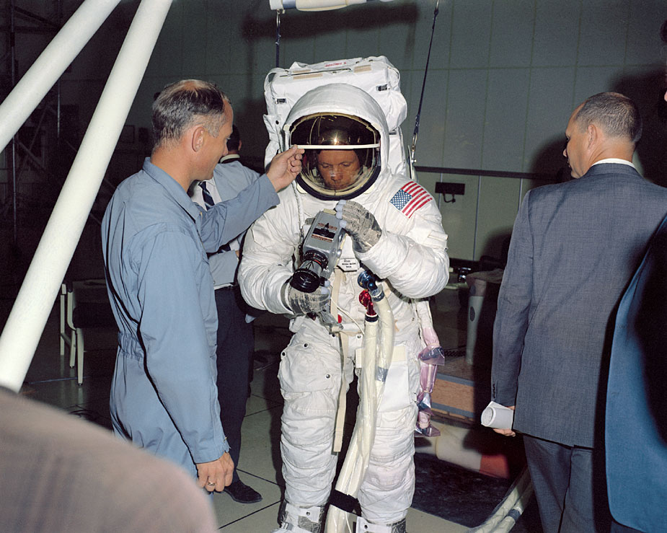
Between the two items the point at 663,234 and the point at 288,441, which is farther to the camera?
the point at 288,441

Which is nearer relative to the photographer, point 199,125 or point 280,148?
point 199,125

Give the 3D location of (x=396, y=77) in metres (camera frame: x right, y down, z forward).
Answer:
(0.28, -0.83, 2.66)

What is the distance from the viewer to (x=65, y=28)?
3.07 feet

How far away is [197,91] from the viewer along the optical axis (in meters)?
1.91

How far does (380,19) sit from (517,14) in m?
1.84

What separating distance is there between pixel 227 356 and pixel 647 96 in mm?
5612

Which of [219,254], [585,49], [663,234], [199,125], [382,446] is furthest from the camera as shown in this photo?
[585,49]

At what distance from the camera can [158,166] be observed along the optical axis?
1.88 metres

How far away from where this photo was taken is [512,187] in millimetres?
7637

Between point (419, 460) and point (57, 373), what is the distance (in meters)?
3.14

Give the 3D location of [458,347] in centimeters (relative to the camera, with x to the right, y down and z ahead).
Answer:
(95, 61, 457)

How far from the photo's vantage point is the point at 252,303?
250 centimetres

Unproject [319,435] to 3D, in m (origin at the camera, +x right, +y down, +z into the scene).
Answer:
(-0.06, 0.70, 2.49)

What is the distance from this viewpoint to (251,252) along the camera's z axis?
262cm

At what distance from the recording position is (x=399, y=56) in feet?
26.8

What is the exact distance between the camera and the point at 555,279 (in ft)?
6.68

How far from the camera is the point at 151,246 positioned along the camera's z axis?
1.64m

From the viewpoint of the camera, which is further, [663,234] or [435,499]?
[435,499]

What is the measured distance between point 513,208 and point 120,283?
660 centimetres

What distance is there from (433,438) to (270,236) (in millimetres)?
1826

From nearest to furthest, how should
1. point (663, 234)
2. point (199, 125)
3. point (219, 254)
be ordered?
point (663, 234)
point (199, 125)
point (219, 254)

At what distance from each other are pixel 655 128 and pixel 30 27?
9002 millimetres
